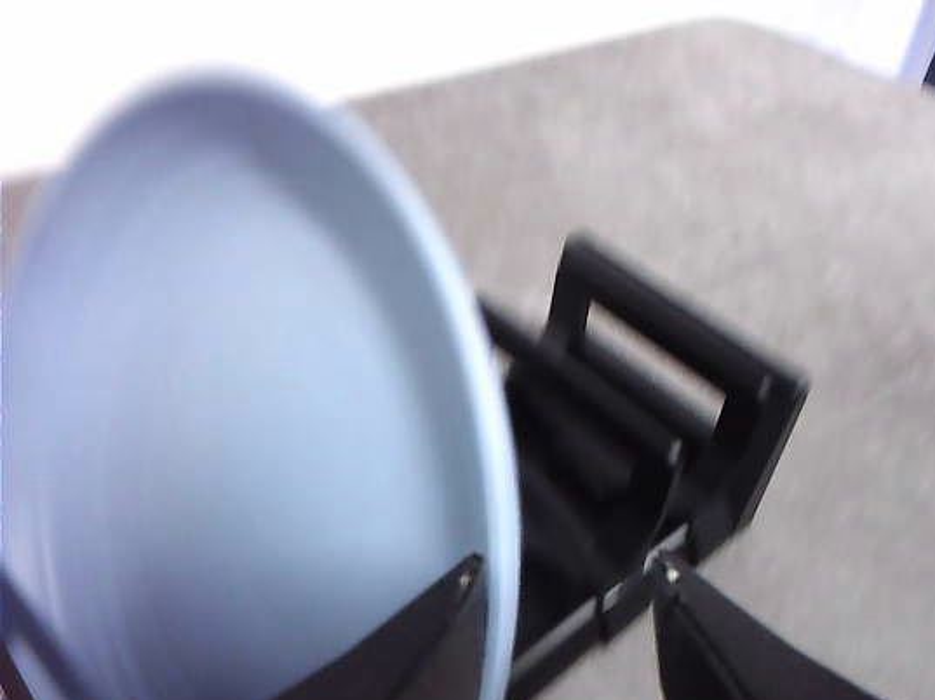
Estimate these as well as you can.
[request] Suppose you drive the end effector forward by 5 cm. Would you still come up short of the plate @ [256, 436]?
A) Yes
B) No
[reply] A
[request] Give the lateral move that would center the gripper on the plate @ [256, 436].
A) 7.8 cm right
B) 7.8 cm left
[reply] B
